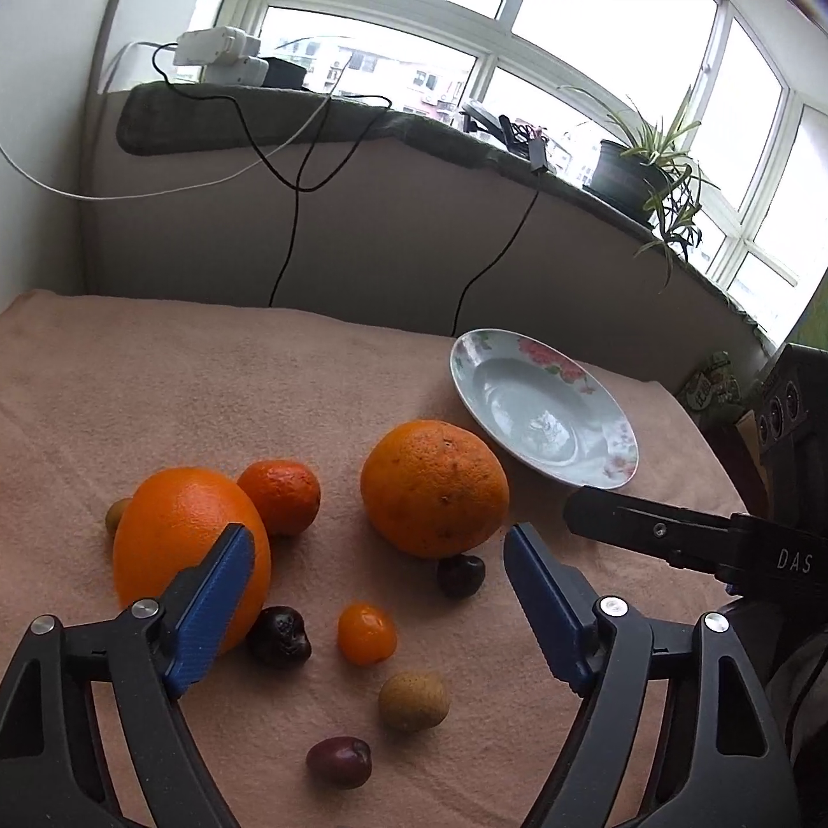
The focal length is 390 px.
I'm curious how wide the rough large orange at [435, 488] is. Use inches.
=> 2.7
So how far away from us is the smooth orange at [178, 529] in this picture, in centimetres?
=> 11.4
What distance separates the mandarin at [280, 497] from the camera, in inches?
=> 6.5
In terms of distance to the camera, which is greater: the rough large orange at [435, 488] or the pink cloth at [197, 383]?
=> pink cloth
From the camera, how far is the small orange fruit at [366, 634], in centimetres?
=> 14.1
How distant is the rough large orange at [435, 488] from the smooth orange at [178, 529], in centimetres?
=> 10.5
